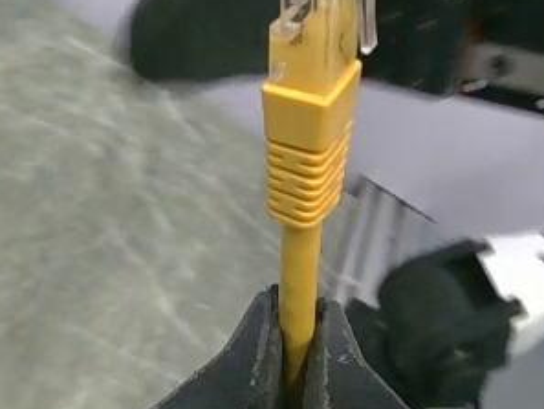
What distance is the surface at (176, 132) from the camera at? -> 64.0 centimeters, roughly.
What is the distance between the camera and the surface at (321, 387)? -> Approximately 9.5 centimeters.
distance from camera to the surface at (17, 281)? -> Close to 45.2 centimeters.
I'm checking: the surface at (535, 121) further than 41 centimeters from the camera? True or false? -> true
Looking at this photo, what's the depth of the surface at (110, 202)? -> The camera is 54.1 centimeters from the surface at (110, 202).
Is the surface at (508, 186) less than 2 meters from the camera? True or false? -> true
